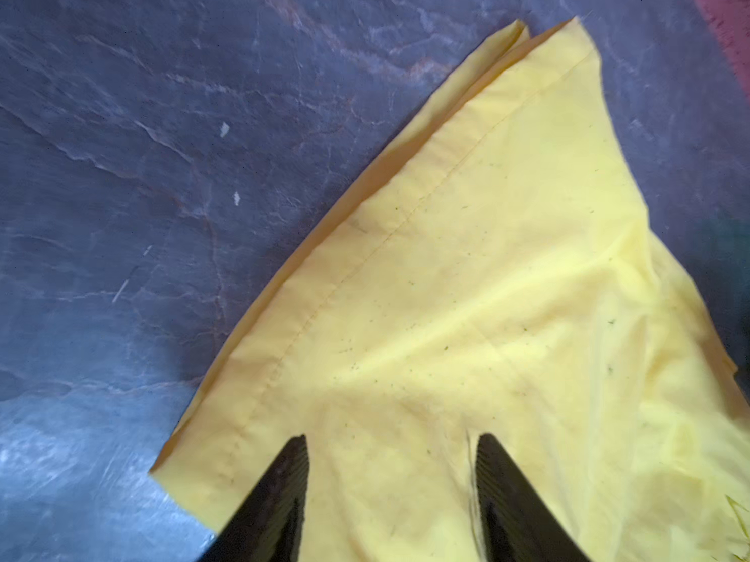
axial distance tip to the yellow fabric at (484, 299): 11 cm.
